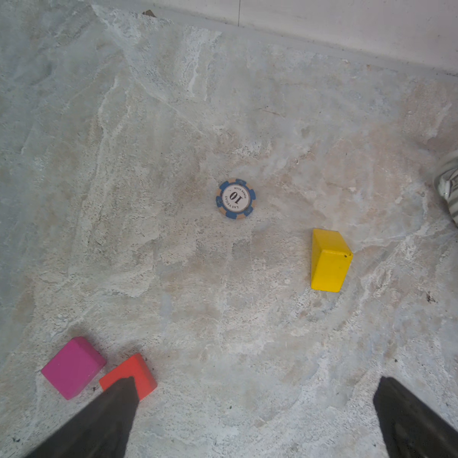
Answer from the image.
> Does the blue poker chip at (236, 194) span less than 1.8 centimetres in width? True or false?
false
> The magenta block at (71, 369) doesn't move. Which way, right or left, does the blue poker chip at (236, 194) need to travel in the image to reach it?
left
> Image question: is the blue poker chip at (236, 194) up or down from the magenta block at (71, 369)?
up
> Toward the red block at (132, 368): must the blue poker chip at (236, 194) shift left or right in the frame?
left
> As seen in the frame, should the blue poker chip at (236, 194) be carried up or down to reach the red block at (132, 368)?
down
